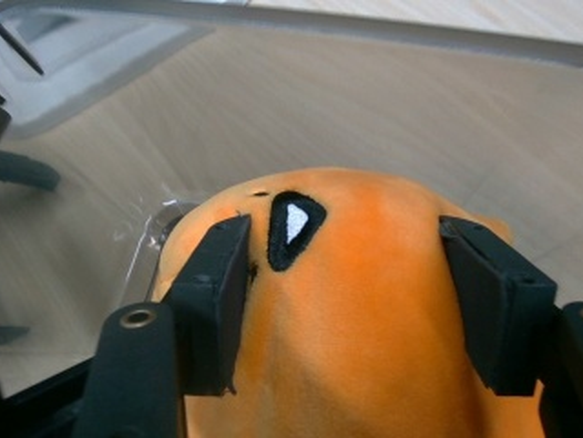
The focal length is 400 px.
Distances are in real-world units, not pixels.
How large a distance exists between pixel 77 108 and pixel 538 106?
1.044 ft

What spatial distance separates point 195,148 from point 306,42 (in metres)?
0.114

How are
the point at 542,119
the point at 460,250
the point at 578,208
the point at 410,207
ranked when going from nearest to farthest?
the point at 460,250 → the point at 410,207 → the point at 578,208 → the point at 542,119

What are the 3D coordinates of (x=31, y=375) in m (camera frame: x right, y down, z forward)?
(-0.143, 0.086, 0.224)

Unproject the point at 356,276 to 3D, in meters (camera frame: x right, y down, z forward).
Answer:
(0.015, 0.014, 0.093)

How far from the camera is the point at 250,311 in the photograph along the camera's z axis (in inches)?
3.73

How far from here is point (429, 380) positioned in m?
0.084

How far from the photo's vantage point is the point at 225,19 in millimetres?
134

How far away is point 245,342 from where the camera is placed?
0.092 meters

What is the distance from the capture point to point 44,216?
0.858ft

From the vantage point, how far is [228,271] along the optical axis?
3.14 inches

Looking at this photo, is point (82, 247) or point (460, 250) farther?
point (82, 247)

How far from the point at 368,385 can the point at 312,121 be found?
0.208 meters

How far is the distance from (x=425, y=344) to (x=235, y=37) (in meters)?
0.278

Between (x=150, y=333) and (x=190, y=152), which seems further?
(x=190, y=152)

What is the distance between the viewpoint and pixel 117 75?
297mm

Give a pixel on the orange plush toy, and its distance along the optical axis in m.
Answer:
(363,311), 0.089 m

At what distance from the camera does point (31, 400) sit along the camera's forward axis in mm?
64
